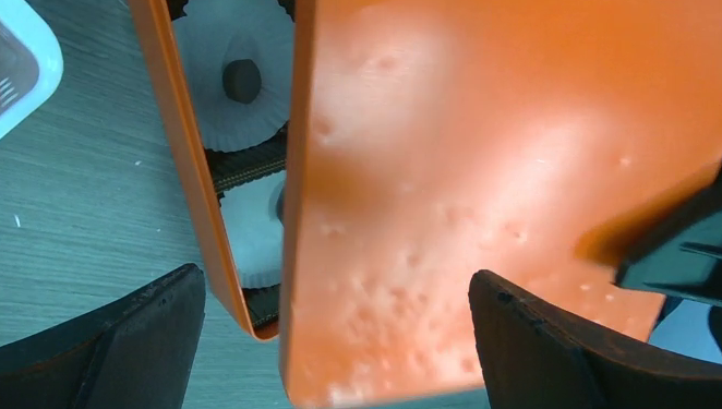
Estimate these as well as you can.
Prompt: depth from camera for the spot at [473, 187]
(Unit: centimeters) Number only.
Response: 17.8

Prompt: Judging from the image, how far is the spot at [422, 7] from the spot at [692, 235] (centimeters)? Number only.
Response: 16.9

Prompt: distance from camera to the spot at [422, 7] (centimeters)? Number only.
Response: 14.3

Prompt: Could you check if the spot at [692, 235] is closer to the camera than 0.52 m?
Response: yes

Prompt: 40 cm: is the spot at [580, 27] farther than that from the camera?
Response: no

